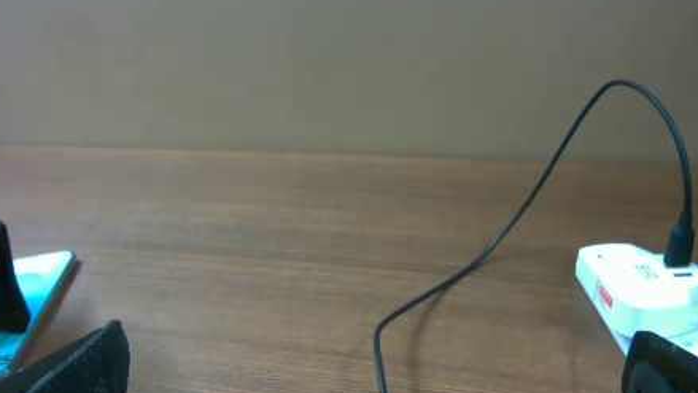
In this image, the depth of the spot at (560, 96) is roughly 0.559 meters.
Between the spot at (118, 288) and the spot at (294, 101), the more distant from the lens is the spot at (294, 101).
The spot at (412, 132) appears at a camera distance of 0.621 meters.
The distance from the camera to the spot at (164, 373) is 0.348 meters.
From the lens, the spot at (434, 26) is about 0.553 meters away.
The camera is separated from the spot at (452, 255) by 0.439 meters.
